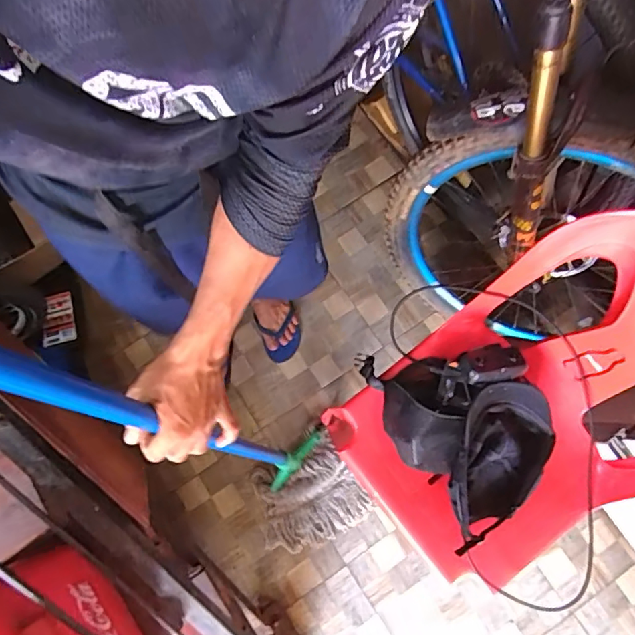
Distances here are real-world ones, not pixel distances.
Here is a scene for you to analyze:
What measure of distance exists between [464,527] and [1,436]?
0.689 m

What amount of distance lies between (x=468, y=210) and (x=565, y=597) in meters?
0.999

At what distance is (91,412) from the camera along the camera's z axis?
1.371 feet

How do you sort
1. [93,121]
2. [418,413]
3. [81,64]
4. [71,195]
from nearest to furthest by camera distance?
[81,64] → [93,121] → [71,195] → [418,413]

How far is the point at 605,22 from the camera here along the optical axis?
2.607ft

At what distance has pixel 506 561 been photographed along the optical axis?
31.76 inches

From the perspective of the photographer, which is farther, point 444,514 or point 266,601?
point 266,601

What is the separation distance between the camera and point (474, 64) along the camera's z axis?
1095 millimetres

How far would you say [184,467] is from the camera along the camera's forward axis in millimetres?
1315

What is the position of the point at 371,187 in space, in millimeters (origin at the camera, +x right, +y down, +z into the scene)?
(155, -374, 1457)

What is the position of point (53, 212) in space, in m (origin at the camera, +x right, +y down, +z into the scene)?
(-0.299, -0.118, 0.571)

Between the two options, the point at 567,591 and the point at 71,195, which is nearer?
the point at 71,195

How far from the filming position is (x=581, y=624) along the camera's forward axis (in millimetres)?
1205

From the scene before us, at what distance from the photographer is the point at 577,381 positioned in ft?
2.710

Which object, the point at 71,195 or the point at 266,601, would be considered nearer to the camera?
the point at 71,195

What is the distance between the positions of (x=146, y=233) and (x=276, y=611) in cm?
105.1

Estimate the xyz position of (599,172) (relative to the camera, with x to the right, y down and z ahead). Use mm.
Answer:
(622, -321, 1117)

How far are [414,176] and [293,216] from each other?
0.600 m

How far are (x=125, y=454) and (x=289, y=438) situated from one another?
490 mm

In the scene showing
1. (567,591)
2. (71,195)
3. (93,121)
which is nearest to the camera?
(93,121)

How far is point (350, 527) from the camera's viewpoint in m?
1.270

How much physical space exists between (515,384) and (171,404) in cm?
55.7

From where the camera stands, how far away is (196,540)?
1253 mm
